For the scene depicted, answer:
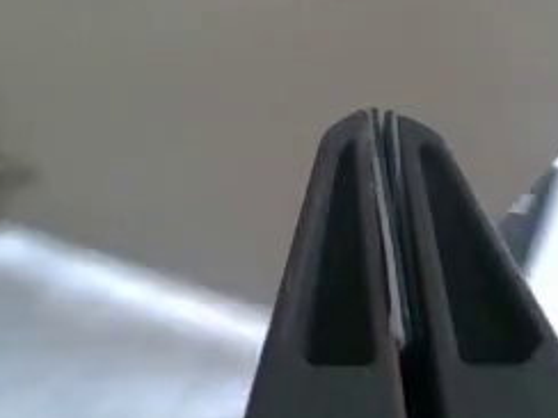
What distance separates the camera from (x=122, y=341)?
83.4cm

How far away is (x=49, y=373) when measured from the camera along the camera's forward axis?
0.80 meters

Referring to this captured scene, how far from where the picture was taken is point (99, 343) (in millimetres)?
825

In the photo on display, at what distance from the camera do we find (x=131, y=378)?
2.698 feet

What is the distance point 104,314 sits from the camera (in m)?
0.84

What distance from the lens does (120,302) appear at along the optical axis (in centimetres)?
85.1

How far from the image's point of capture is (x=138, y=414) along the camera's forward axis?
2.653 ft

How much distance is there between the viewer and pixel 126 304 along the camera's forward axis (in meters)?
0.85

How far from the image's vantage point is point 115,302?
84.9 cm
